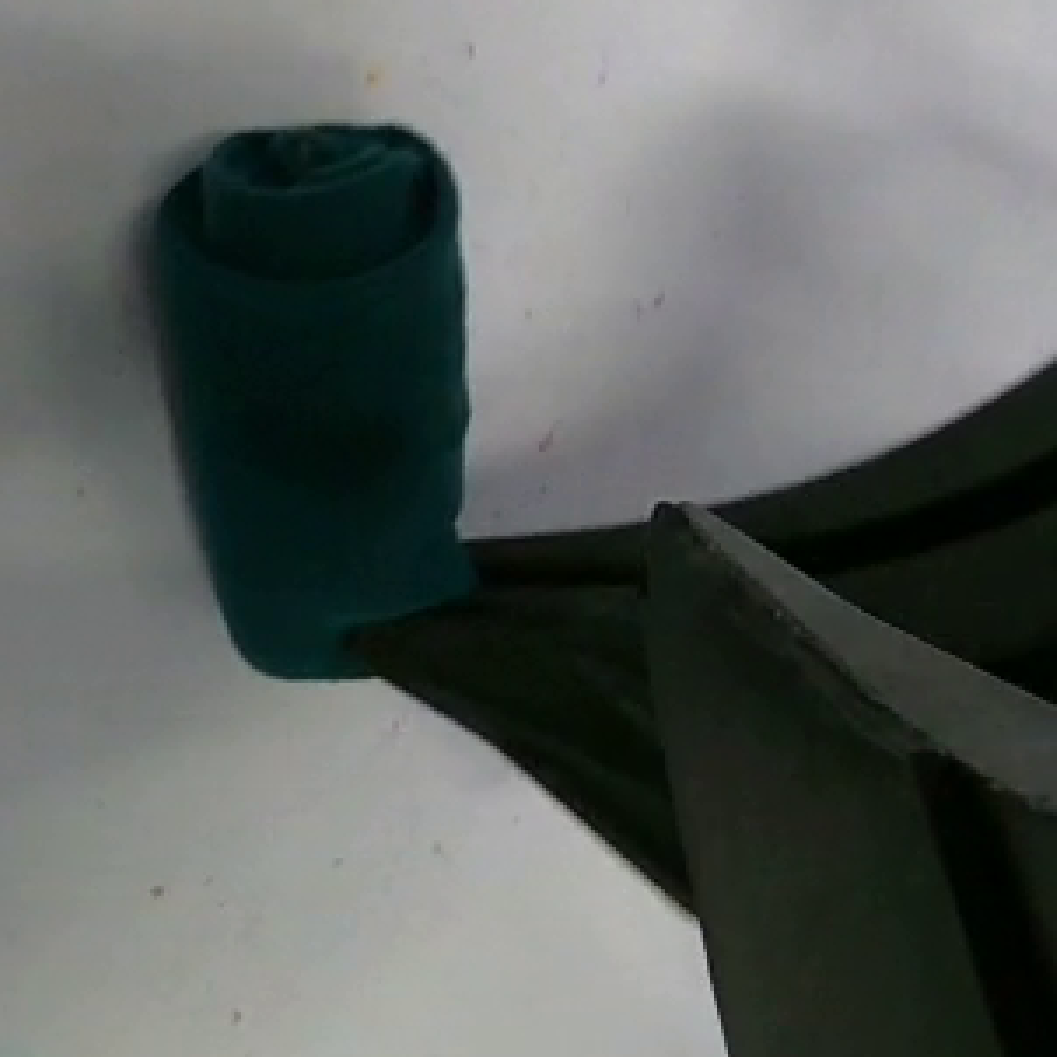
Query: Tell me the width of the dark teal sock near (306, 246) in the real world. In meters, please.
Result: About 0.045 meters across.
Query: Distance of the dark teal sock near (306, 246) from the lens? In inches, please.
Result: Its depth is about 7.7 inches.
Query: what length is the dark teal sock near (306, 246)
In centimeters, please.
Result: Around 9.2 centimeters, longest side.
